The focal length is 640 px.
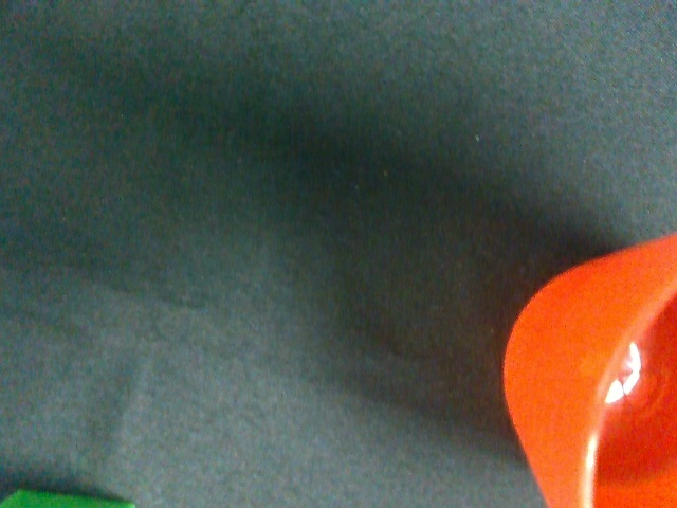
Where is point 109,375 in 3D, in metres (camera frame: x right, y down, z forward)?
(-0.059, 0.031, 0.167)

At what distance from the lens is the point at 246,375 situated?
166 mm

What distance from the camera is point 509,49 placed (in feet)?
0.539

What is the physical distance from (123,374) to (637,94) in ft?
0.489

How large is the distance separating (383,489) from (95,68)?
0.429 ft

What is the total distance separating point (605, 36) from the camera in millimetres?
164

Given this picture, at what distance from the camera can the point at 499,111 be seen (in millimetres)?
165

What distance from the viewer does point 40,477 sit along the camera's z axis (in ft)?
0.548

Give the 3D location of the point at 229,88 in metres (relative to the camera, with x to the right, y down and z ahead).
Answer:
(-0.028, -0.043, 0.166)

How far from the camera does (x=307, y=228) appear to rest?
16.6 cm

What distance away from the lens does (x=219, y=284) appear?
166mm

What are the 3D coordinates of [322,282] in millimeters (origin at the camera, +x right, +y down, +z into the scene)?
(-5, 7, 166)

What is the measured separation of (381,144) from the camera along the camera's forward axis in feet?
0.543

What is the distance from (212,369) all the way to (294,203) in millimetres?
48

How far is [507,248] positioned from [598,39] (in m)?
0.057

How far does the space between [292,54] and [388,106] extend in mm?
28

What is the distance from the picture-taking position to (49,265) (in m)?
0.167
